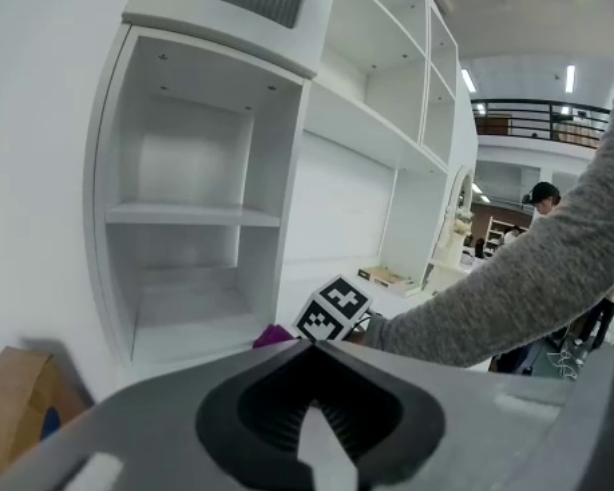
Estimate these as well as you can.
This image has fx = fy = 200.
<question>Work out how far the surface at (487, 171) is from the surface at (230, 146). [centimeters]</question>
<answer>516</answer>
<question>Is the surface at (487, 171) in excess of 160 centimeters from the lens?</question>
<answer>yes</answer>
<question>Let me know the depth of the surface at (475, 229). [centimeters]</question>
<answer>512</answer>
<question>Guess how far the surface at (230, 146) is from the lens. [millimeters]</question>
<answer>459</answer>
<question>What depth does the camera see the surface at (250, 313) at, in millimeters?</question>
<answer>464</answer>
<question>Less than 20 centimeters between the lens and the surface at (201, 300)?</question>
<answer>no</answer>
